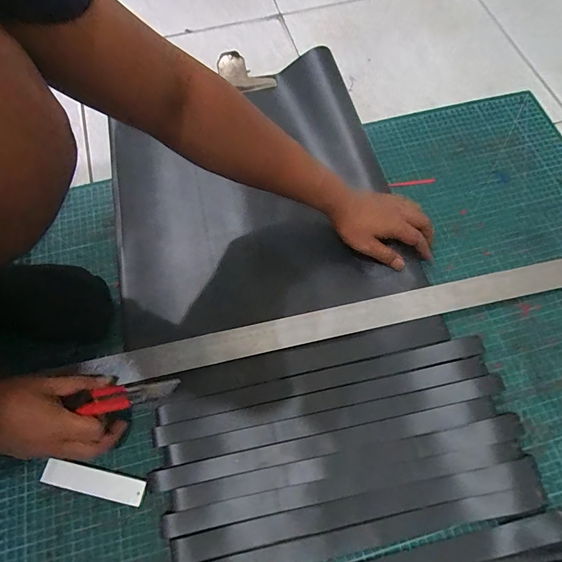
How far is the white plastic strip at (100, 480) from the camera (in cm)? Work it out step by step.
Endpoints: (43, 469), (144, 495)
Actual span ≈ 11.9 cm
Span in pixels = √((144 − 43)² + (495 − 469)²) = 104 px
Focal length ≈ 360 px
Depth = focal length × actual span / span in pixels = 360 × 11.9 / 104 = 41.2 cm
